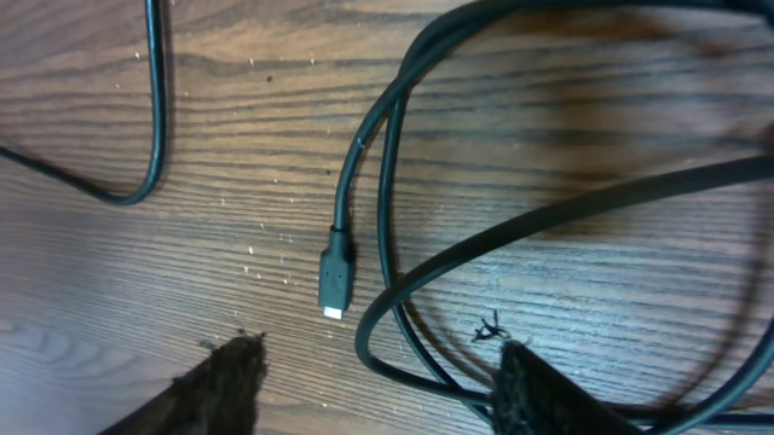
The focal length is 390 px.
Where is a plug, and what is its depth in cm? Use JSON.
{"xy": [336, 261], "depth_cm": 14.3}
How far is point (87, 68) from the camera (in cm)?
16.4
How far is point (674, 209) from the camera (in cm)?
10.0
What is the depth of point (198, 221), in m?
0.171
